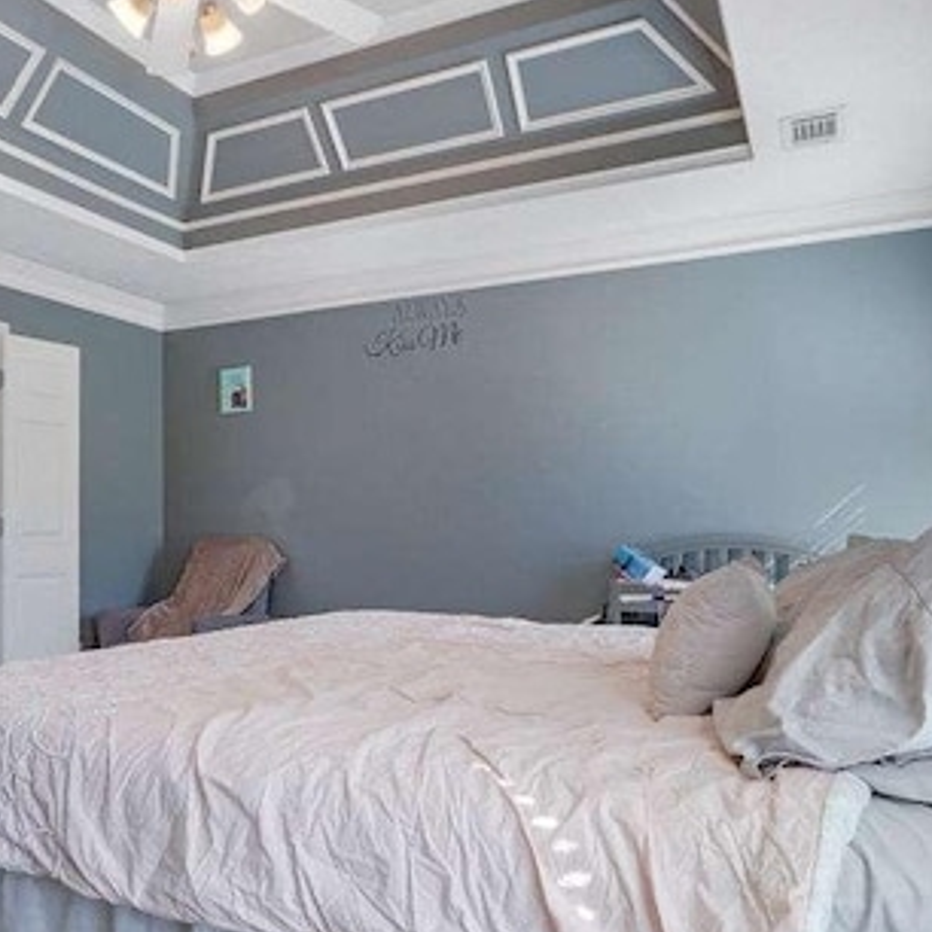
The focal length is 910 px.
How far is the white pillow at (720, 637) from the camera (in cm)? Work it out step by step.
Edge pixels: (748, 560), (670, 716)
Real size ≈ 31.0 cm
Size in pixels = sqrt((748 - 670)^2 + (716 - 560)^2) = 174 px
Depth = focal length * real size / size in pixels = 910 * 31.0 / 174 = 162.1 cm
